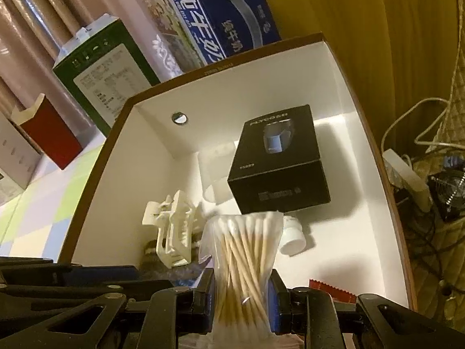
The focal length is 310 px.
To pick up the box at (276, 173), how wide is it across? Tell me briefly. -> A gripper closing on the box at (276, 173) needs an opening of about 0.078m.
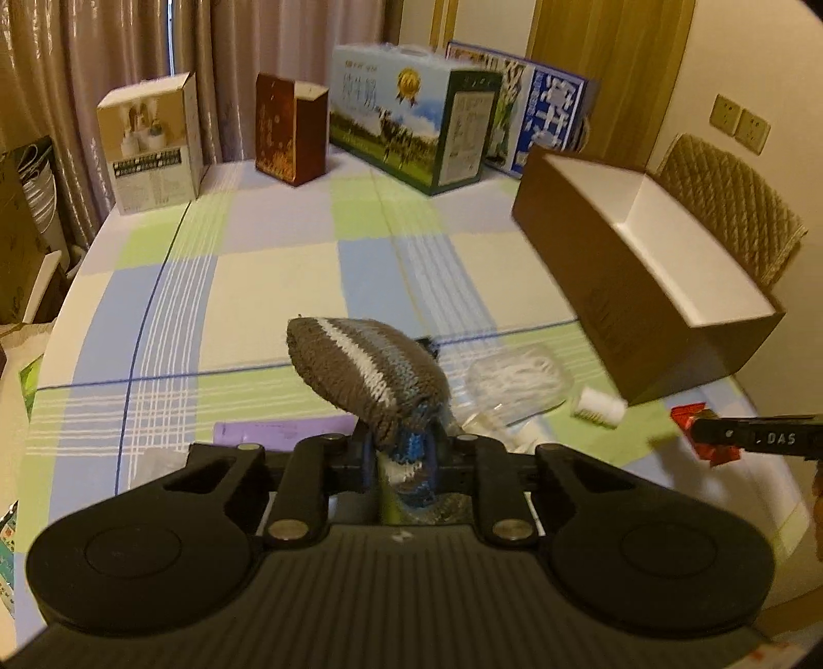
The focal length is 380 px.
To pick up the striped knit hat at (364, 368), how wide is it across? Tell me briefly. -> A gripper closing on the striped knit hat at (364, 368) needs an opening of about 0.032m.
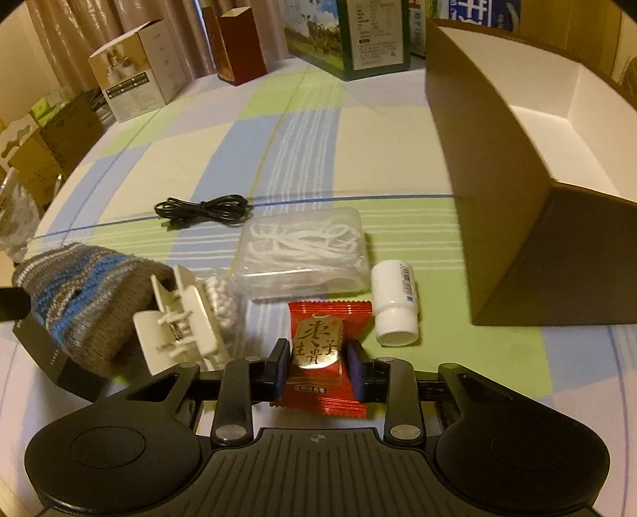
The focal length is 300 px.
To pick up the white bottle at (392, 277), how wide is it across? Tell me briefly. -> A gripper closing on the white bottle at (392, 277) needs an opening of about 0.026m.
